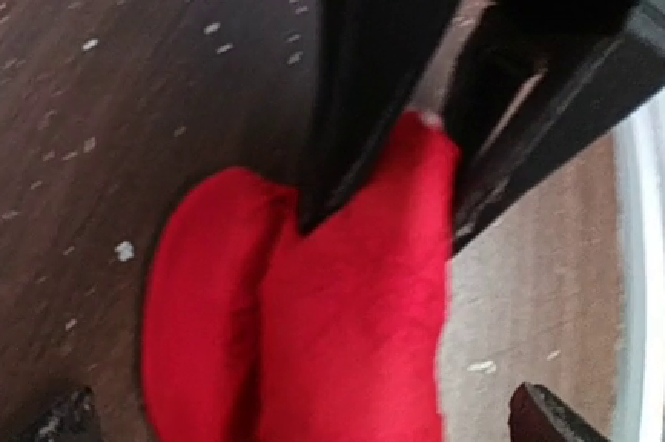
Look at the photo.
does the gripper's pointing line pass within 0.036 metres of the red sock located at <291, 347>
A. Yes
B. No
A. Yes

